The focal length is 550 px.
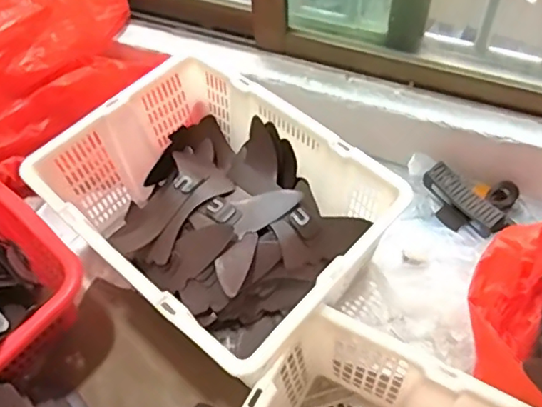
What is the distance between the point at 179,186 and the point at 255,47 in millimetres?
265

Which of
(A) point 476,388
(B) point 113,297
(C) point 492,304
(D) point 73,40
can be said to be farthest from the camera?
(D) point 73,40

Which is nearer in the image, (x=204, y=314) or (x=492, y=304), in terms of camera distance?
(x=492, y=304)

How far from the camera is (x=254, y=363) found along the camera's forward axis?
53.8 centimetres

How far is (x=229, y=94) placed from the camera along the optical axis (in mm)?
778

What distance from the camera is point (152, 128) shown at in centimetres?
79.5

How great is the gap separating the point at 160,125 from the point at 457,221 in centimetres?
45.9

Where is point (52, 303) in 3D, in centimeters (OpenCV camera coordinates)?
(-24.7, 11.2, 63.9)

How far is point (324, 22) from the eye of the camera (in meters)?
0.797

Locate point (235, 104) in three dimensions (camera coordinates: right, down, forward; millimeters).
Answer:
(-50, -139, 777)

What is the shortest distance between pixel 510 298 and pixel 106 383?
1.644ft

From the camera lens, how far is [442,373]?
0.526 m

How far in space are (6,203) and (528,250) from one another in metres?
0.645

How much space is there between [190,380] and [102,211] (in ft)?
0.901

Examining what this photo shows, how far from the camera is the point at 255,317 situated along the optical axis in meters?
0.709

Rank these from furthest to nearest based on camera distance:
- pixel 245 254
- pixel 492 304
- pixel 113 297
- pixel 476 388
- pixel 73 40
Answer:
1. pixel 73 40
2. pixel 113 297
3. pixel 245 254
4. pixel 492 304
5. pixel 476 388

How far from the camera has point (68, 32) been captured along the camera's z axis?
853mm

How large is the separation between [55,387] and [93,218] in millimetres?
230

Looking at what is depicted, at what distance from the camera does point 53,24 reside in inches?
33.18

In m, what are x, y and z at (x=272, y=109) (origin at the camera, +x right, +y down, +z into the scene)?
(0.002, -0.125, 0.731)

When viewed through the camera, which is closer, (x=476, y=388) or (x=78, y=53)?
(x=476, y=388)

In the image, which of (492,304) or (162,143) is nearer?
(492,304)

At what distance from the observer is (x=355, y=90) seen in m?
0.810
